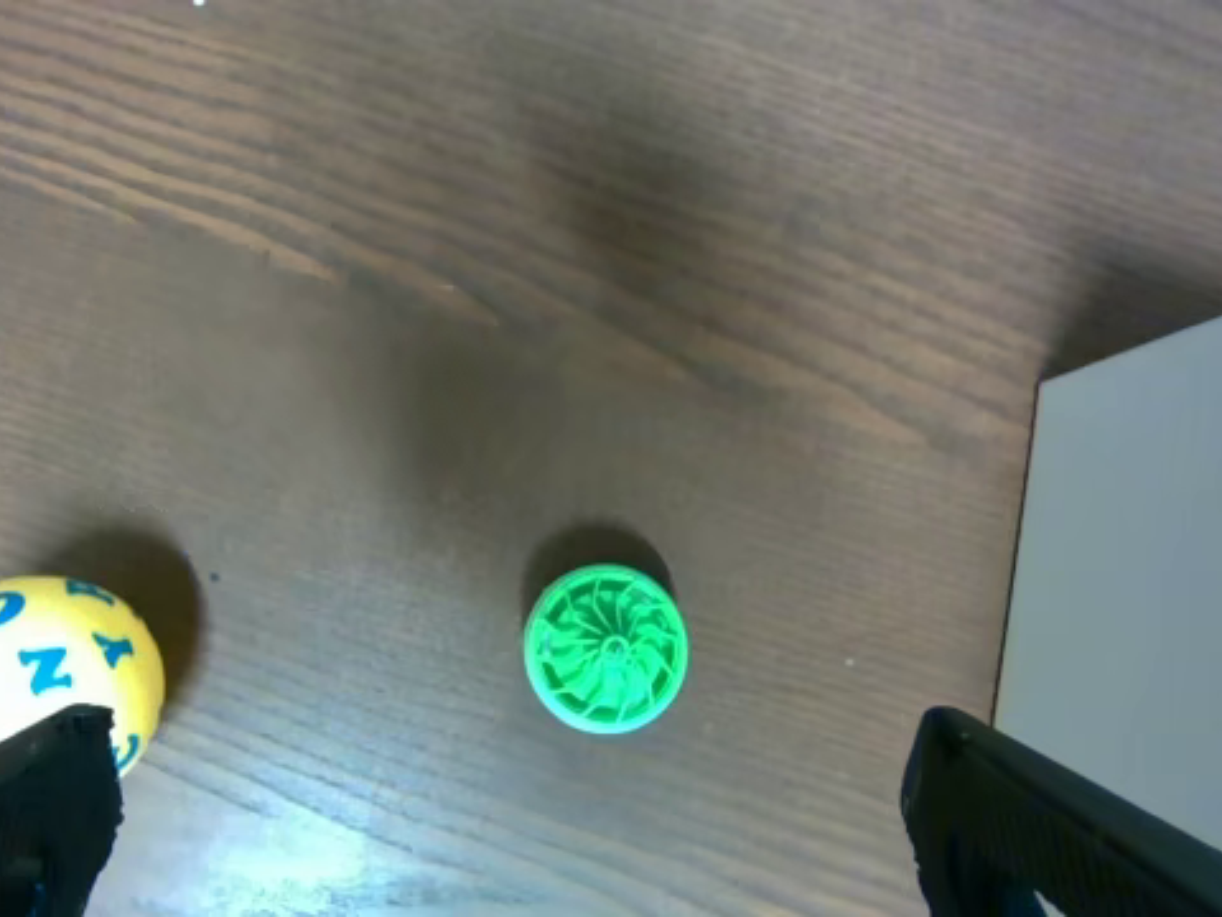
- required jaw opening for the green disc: 2 in
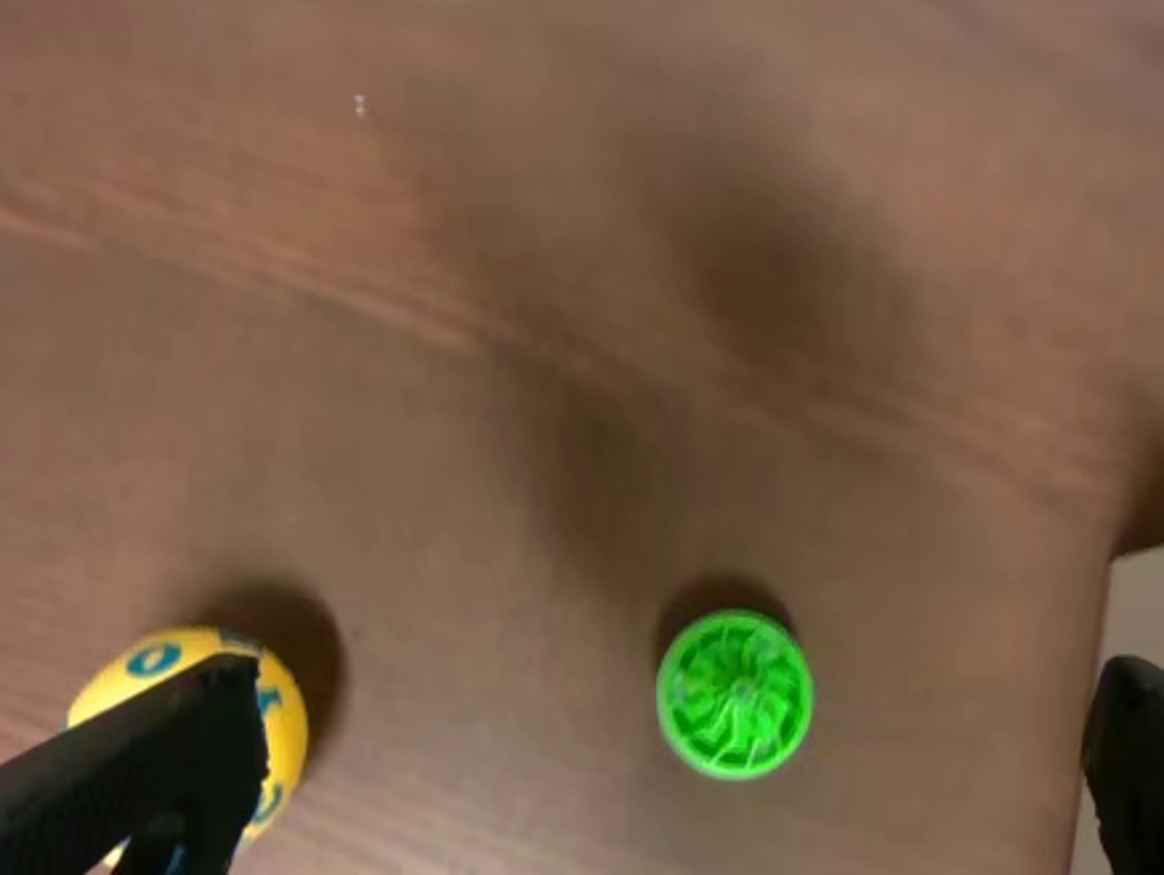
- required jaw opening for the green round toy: 2 in
